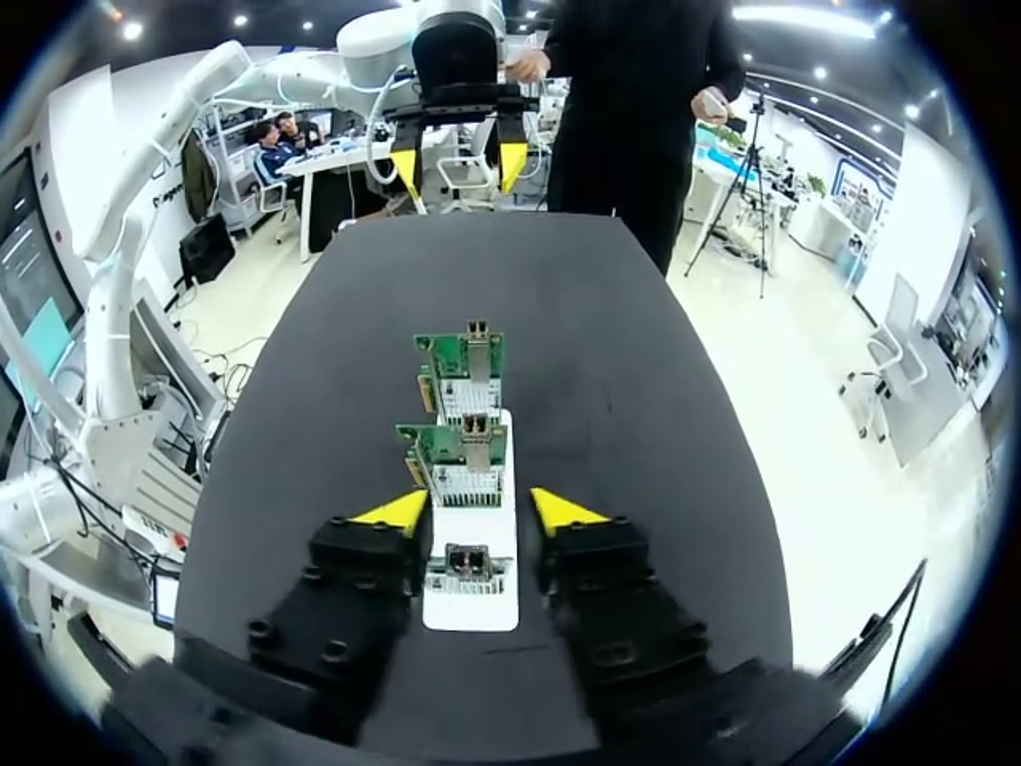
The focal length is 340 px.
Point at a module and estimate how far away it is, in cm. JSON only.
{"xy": [463, 374], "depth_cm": 26.1}
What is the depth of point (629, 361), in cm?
41.0
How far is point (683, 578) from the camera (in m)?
0.234
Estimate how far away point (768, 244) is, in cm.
212.4
